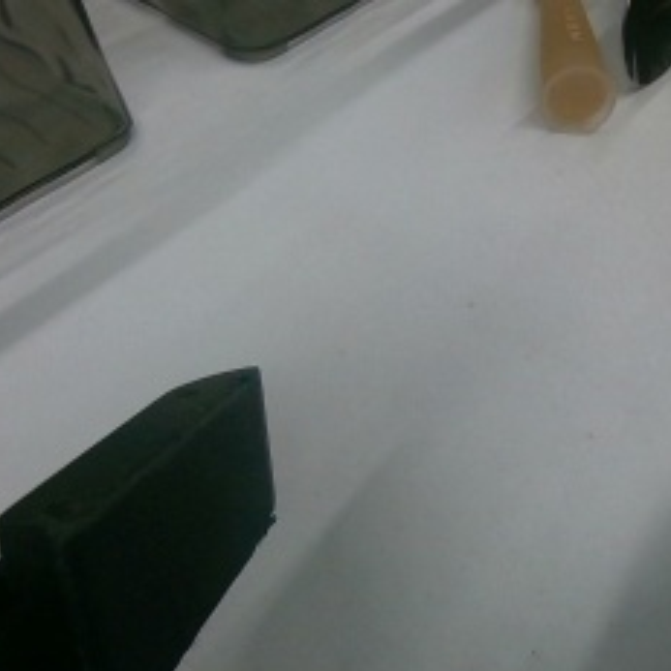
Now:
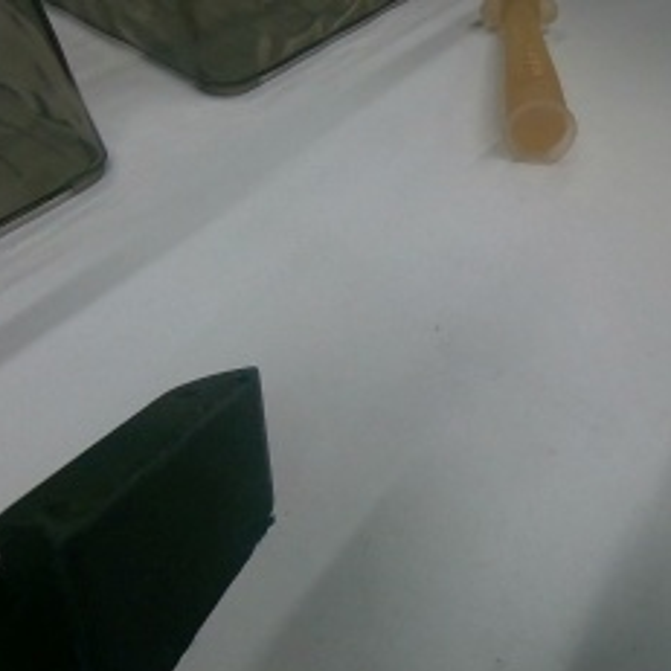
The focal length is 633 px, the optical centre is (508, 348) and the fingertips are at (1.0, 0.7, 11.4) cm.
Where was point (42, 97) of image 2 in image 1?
[65, 61]
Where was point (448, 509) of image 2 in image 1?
[481, 493]
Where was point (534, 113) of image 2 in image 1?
[572, 79]
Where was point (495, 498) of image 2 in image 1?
[529, 482]
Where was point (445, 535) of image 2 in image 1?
[478, 521]
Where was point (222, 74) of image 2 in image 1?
[248, 38]
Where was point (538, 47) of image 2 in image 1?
[576, 10]
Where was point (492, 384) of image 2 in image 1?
[527, 364]
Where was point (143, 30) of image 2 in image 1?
out of view
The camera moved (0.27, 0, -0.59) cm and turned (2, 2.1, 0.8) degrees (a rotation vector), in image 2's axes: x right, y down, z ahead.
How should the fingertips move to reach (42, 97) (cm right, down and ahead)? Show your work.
Match in image 1: (65, 61)
Lens distortion: small
Corrected for the turn = (65, 61) rotated by (-2, -2.1, -0.8) degrees = (33, 86)
Parallax in y = 86 - 97 = -11 px
Pixels from centre = 86 - 348 = -262 px
Depth = (focal length * move down - pixels from centre * move ahead) / parallax = (633 * 0 - (-262) * (-0.59)) / (-11) = (0 - 154.58) / (-11) = -154.58 / (-11) = 14.1 cm
Right of the camera ≈ -10.5 cm
Down from the camera ≈ -5.7 cm
Offset = (right, down, depth) - fingertips = (-10.5, -5.7, 14.1) - (1.0, 0.7, 11.4) = (-11.5, -6.4, 2.7) cm
Would the fingertips close on that exact spot? no
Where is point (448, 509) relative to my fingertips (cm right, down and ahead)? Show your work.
Match in image 1: (481, 493)
Lens distortion: small
Corrected for the turn = (481, 493) rotated by (-2, -2.1, -0.8) degrees = (460, 517)
Parallax in x = 460 - 448 = 12 px
Pixels from centre = 460 - 508 = -48 px
Depth = (focal length * move right - pixels from centre * move ahead) / parallax = (633 * 0.27 - (-48) * (-0.59)) / 12 = (170.91 - 28.32) / 12 = 142.59 / 12 = 11.9 cm
Right of the camera = (x - centre x) * depth / focal length = (448 - 508) * 11.9 / 633 = -1.1 cm
Down from the camera = (y - centre y) * depth / focal length = (509 - 348) * 11.9 / 633 = 3.0 cm
Offset = (right, down, depth) - fingertips = (-1.1, 3.0, 11.9) - (1.0, 0.7, 11.4) = (-2.1, 2.3, 0.5) cm
Would the fingertips close on that exact spot? no
